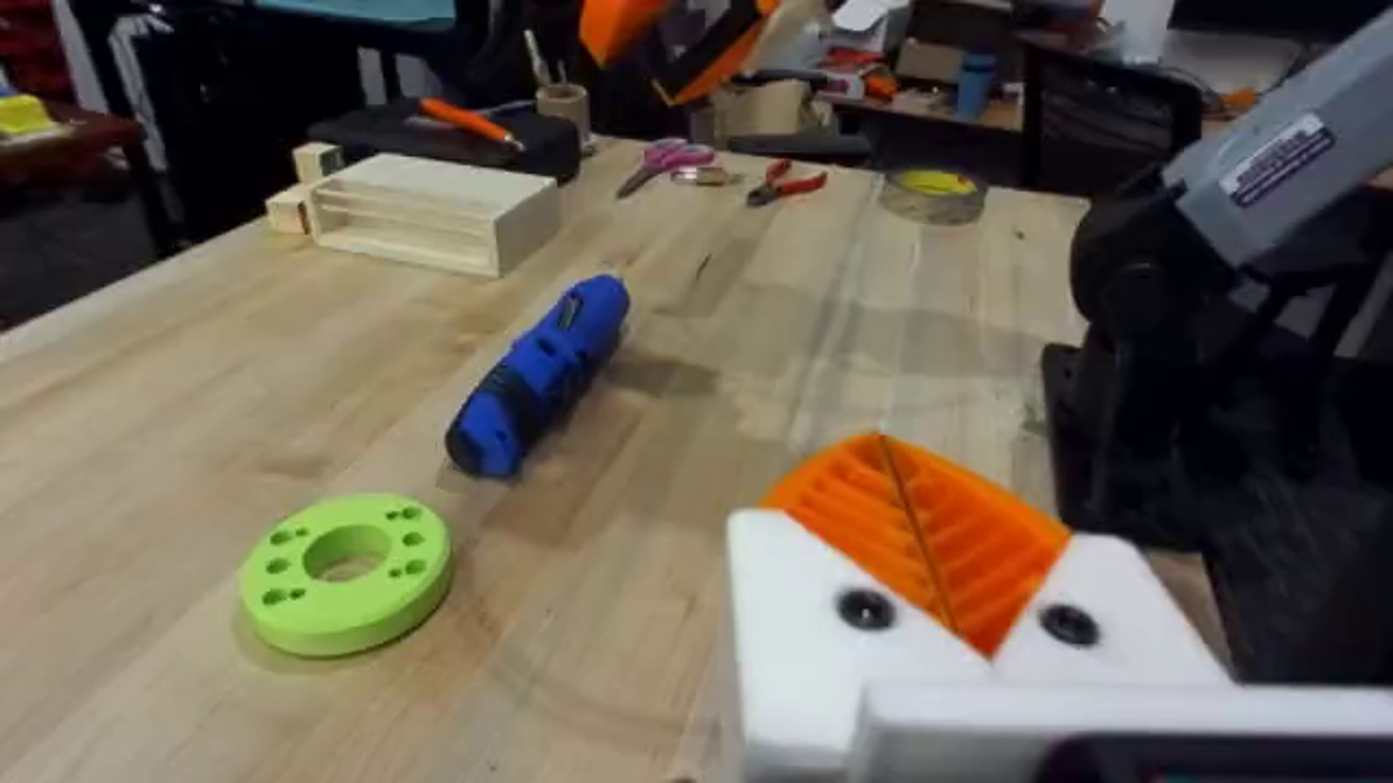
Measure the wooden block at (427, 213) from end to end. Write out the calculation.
Physical size ≈ 21.0 cm
Endpoints: (310, 197), (556, 232)
Size in the image = √((556 − 310)² + (232 − 197)²) = 248 px
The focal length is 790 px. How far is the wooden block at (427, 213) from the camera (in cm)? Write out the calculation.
Distance = focal length × physical size ÷ size in the image = 790 × 21.0 ÷ 248 = 66.9 cm
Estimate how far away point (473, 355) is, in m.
0.547
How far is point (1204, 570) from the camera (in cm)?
39.6
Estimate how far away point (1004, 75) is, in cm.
188.7
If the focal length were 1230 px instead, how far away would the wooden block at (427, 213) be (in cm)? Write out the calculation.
Distance = focal length × physical size ÷ size in the image = 1230 × 21.0 ÷ 248 = 104.2 cm
